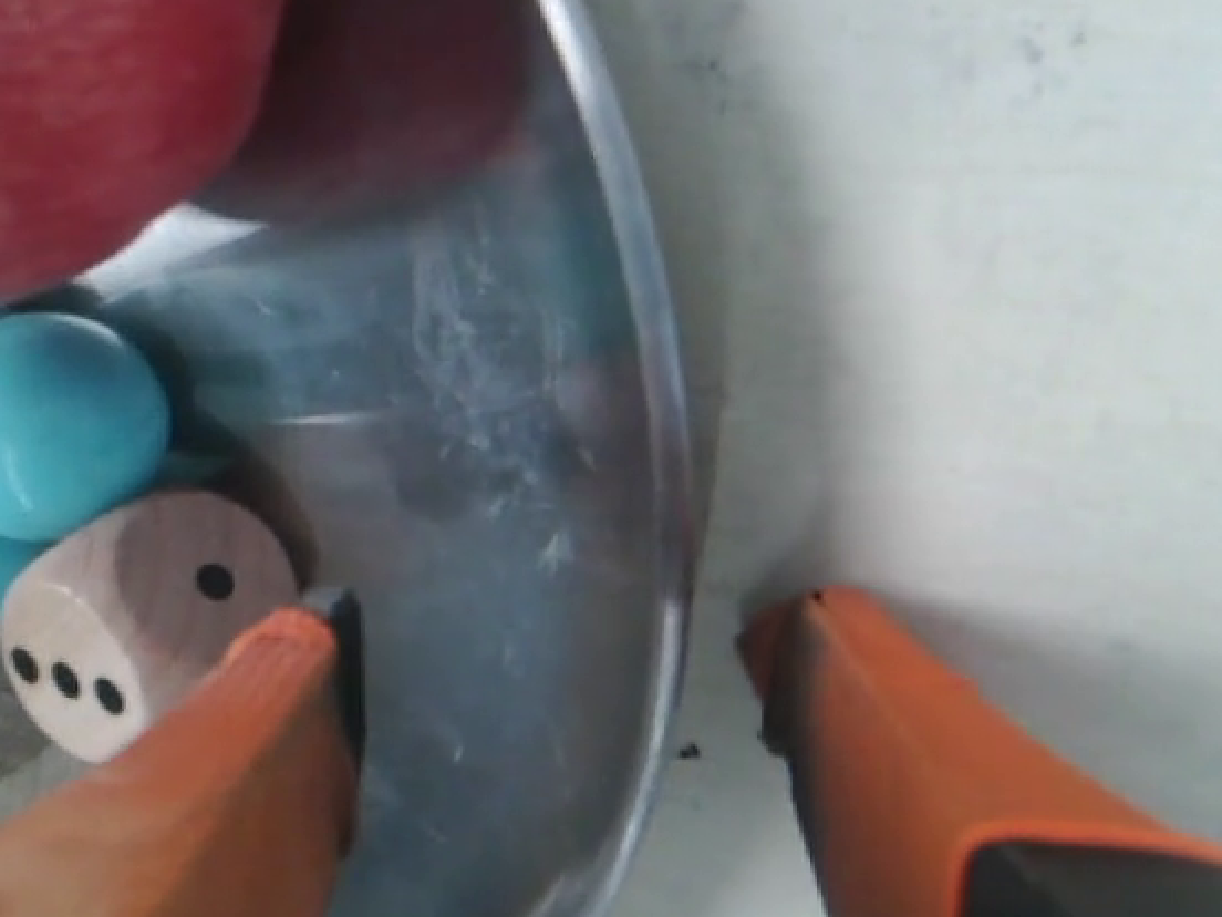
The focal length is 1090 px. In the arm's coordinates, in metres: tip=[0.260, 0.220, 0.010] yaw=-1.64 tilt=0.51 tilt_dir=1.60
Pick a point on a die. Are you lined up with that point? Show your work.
Die: pixel (133, 608)
Spot straight below the gripper: (615, 632)
Offset right in the image ≈ -0.056 m
Offset up in the image ≈ -0.004 m
Image right, in the arm's axes = (cos(yaw), sin(yaw)) = (cos(-1.64), sin(-1.64)) = (-0.069, -0.998)
Image up, in the arm's axes = (-sin(yaw), cos(yaw)) = (0.998, -0.069)
Move = offset right × image right + offset up × image up = -0.056 × (-0.069, -0.998) + (-0.004) × (0.998, -0.069) = (0.000, 0.056) m
Goal = tip + move = (0.260, 0.220) + (0.000, 0.056) = (0.260, 0.276) m
Length of the move = √(0.000² + 0.056²) = 0.056 m
Lined up (within 0.02 m)? 0.056 ≥ 0.02, so no
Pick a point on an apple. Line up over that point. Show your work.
Apple: pixel (80, 38)
Spot straight below the gripper: (615, 632)
Offset right in the image ≈ -0.033 m
Offset up in the image ≈ 0.066 m
Image right, in the arm's axes = (cos(yaw), sin(yaw)) = (cos(-1.64), sin(-1.64)) = (-0.069, -0.998)
Image up, in the arm's axes = (-sin(yaw), cos(yaw)) = (0.998, -0.069)
Move = offset right × image right + offset up × image up = -0.033 × (-0.069, -0.998) + 0.066 × (0.998, -0.069) = (0.068, 0.028) m
Goal = tip + move = (0.260, 0.220) + (0.068, 0.028) = (0.328, 0.248) m
Length of the move = √(0.068² + 0.028²) = 0.074 m
Lined up before the move (within 0.02 m)? 0.074 ≥ 0.02, so no
